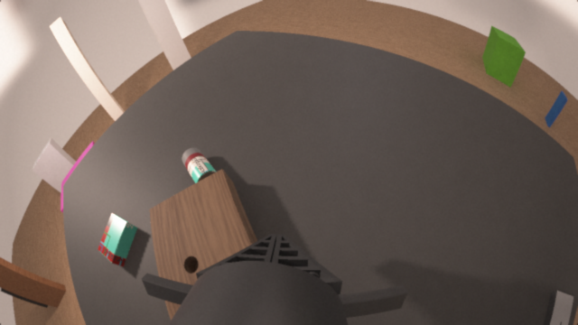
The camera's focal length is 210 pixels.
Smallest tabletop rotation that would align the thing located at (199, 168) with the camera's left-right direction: 47 degrees
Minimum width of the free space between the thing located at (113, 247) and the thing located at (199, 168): 10.3cm
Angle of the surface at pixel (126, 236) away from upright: 1 degree
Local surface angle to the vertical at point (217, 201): 90 degrees
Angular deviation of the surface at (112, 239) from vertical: 90 degrees
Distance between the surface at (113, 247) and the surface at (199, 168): 15.3cm
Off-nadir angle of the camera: 36 degrees
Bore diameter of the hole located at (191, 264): 1.5cm
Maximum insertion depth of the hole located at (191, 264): 1.7cm
